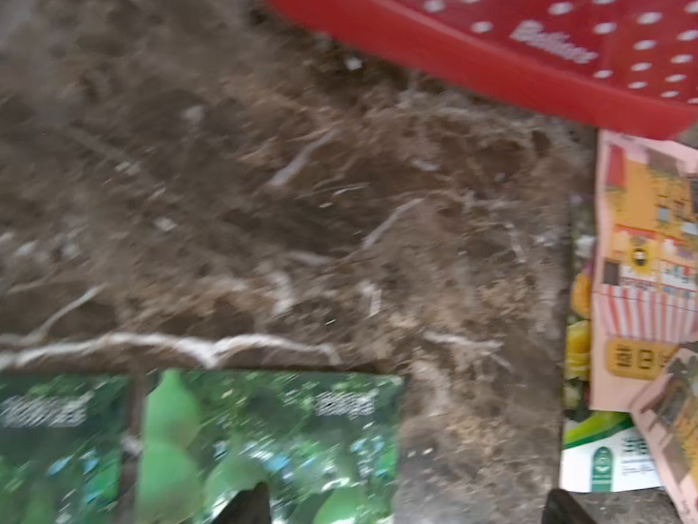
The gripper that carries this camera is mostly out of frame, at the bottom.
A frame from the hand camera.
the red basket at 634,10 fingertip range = 7.8 inches
